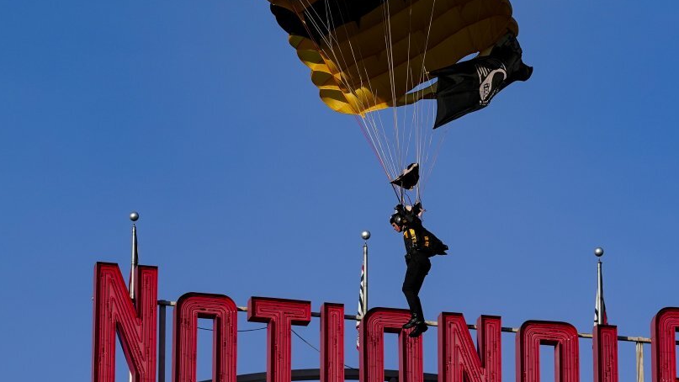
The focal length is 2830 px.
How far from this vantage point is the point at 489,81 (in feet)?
209

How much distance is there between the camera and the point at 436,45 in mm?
63591

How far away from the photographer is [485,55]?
63662mm

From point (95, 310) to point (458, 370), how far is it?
324 inches

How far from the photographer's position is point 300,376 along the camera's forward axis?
61.4 meters

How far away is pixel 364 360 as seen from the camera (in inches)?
2420

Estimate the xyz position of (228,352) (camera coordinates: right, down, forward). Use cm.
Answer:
(-239, 348, 6085)

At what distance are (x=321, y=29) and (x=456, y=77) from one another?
3273 millimetres

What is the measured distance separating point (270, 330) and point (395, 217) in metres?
4.43

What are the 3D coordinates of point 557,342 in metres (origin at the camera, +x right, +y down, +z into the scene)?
(4.85, 3.36, 62.76)

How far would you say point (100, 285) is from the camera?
6021cm

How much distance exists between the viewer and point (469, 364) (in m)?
62.4

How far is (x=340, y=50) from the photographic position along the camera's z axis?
63074 mm

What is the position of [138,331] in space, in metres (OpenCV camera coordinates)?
(-4.29, 3.01, 60.36)

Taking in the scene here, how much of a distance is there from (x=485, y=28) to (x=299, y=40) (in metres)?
4.32

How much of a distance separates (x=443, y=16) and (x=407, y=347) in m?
7.54

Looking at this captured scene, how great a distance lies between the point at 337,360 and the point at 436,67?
7173mm

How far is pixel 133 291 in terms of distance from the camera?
199 feet
